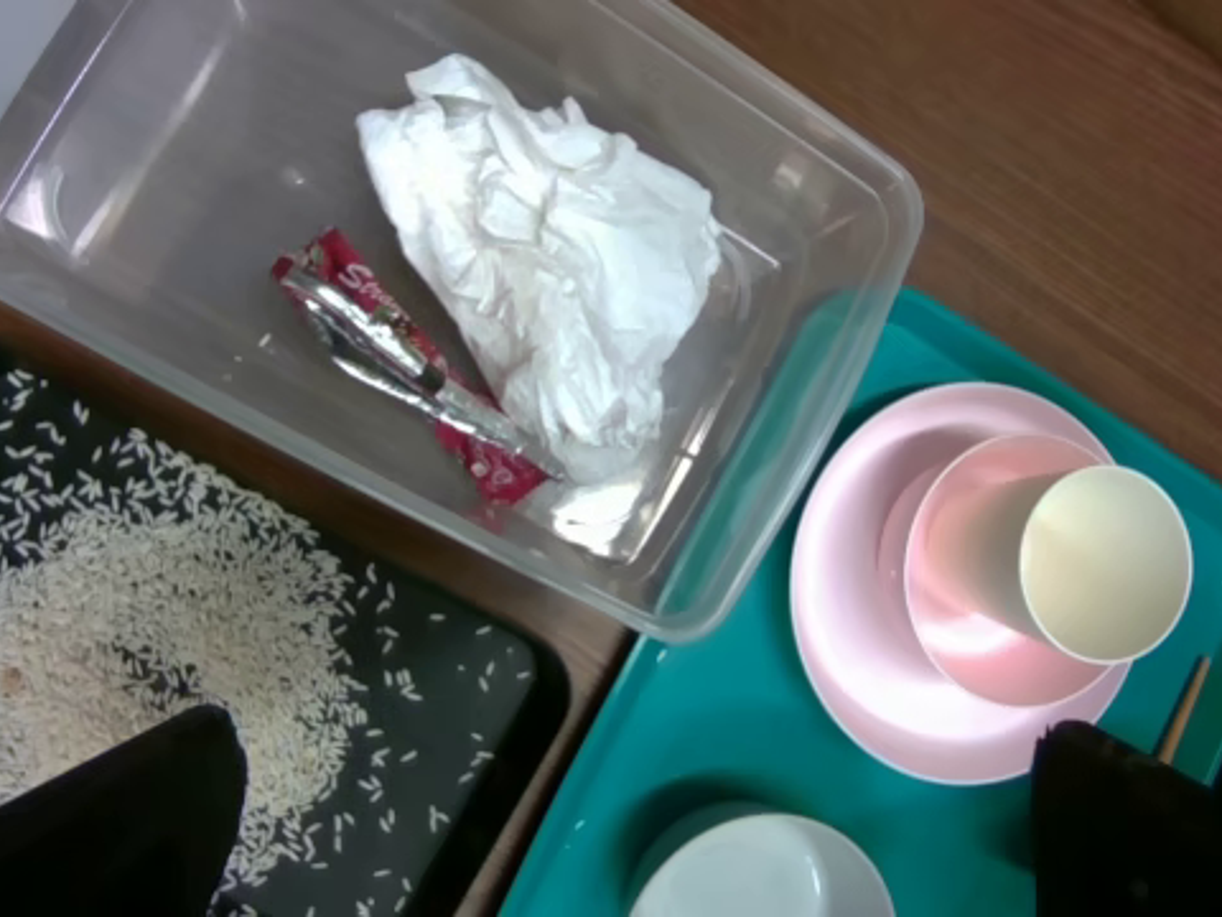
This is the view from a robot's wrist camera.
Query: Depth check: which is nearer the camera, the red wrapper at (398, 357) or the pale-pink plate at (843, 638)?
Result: the red wrapper
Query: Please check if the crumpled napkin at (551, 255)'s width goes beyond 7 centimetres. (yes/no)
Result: yes
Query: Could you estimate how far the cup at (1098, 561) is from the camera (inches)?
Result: 13.0 inches.
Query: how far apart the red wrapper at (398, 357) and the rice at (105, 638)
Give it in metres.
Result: 0.167 metres or so.
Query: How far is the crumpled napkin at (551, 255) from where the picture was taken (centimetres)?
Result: 31.9 centimetres, roughly.
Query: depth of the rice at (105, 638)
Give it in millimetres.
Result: 326 millimetres from the camera.
